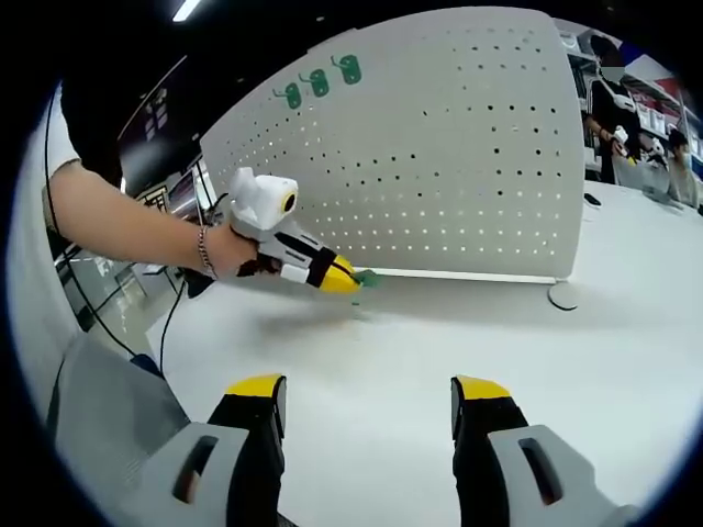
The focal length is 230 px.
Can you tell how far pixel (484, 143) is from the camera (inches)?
8.3 inches
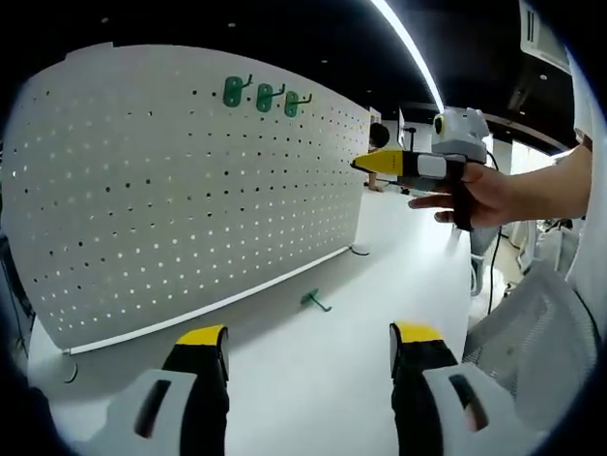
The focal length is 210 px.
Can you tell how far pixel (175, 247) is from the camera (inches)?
8.8 inches
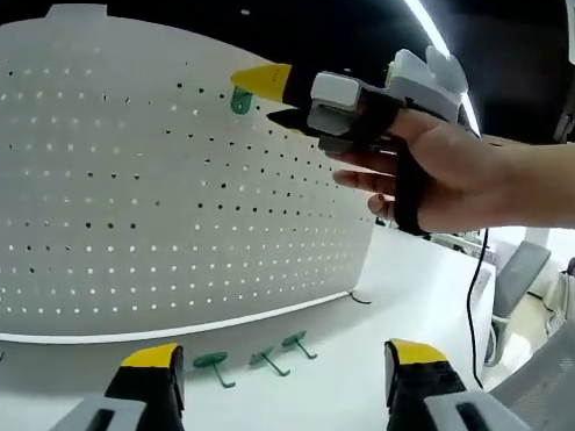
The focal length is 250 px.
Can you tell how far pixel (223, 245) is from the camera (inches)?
12.0 inches
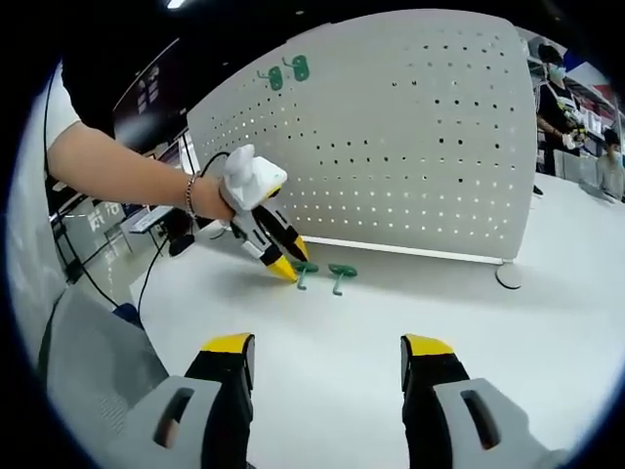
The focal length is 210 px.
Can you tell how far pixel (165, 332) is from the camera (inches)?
9.8 inches
